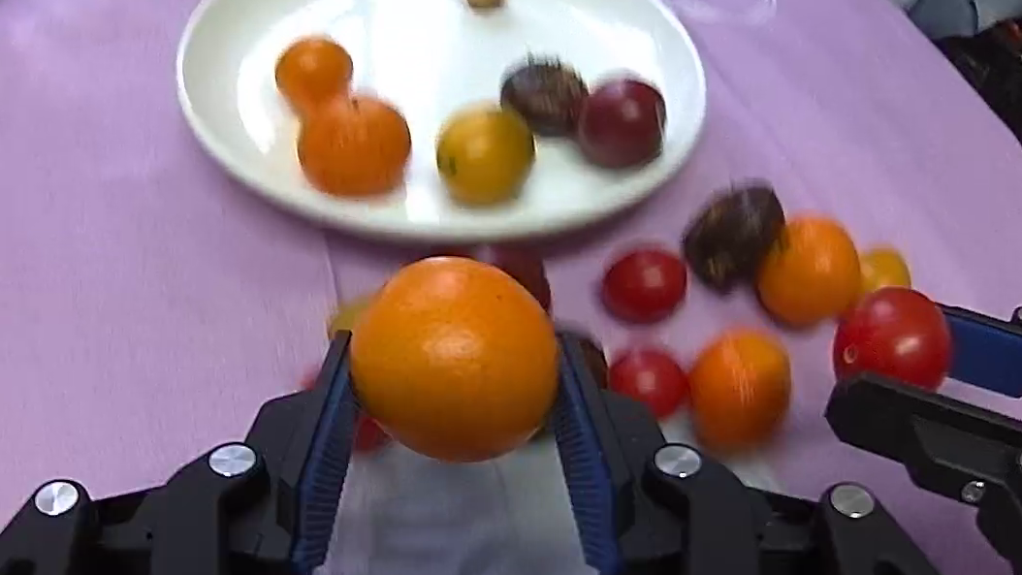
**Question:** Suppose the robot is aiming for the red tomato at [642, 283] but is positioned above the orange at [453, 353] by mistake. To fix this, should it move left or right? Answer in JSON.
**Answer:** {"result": "right"}

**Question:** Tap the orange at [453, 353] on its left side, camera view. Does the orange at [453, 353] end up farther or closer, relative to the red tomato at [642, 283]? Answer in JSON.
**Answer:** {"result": "closer"}

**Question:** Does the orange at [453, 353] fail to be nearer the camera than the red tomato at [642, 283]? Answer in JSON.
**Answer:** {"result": "no"}

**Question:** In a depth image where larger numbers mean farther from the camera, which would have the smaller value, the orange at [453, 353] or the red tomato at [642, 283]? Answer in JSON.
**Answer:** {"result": "the orange"}

